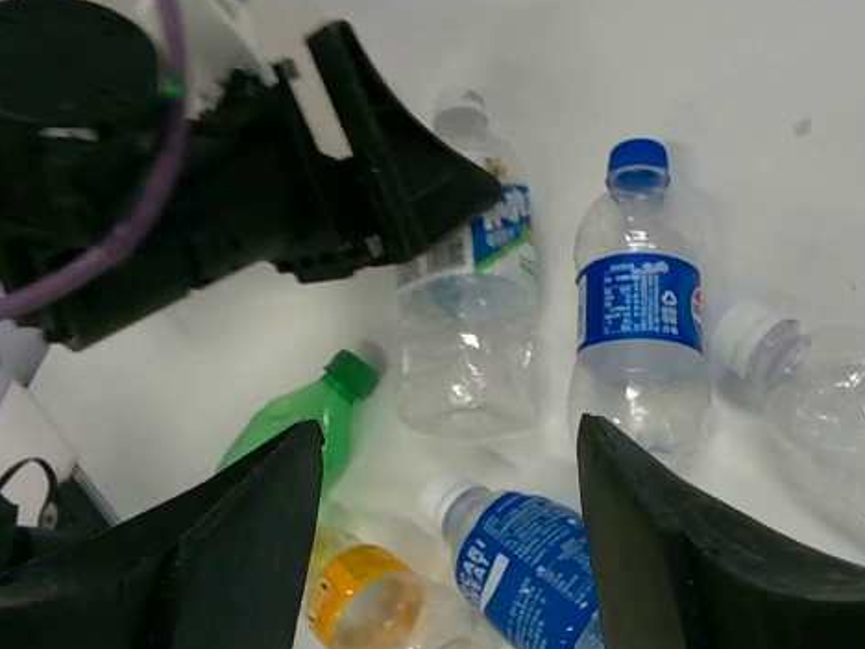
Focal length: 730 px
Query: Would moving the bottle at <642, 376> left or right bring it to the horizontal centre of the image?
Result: left
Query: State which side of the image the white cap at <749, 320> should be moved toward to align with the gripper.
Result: left
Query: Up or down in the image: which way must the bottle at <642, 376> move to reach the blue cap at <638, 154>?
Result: up
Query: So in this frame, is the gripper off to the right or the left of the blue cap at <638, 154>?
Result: left
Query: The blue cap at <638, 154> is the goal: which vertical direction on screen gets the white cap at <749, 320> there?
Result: up
